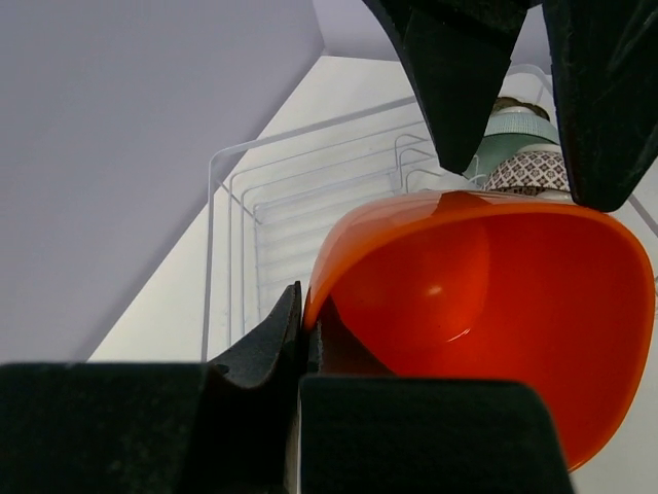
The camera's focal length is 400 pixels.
The point at x=613, y=234 or the point at x=225, y=314, which one's closer?
A: the point at x=613, y=234 B: the point at x=225, y=314
Answer: A
Which is at a greater distance from the camera, the point at x=301, y=155 or the point at x=56, y=145?
A: the point at x=301, y=155 B: the point at x=56, y=145
Answer: A
Could you estimate how far the point at x=355, y=315 is from the camera?
A: 27.8 centimeters B: 18.9 centimeters C: 41.1 centimeters D: 60.6 centimeters
Answer: B
Which has the larger distance to the camera, the point at x=86, y=28 or the point at x=316, y=332?
A: the point at x=86, y=28 B: the point at x=316, y=332
Answer: A
I need the actual distance from the point at x=301, y=155 to the point at x=613, y=234, not the on-screen one.
A: 33.1 centimeters B: 91.7 centimeters C: 55.1 centimeters
Answer: C
The point at x=316, y=332 to the point at x=86, y=28, how far?
A: 88.8 centimeters B: 48.2 centimeters
Answer: B
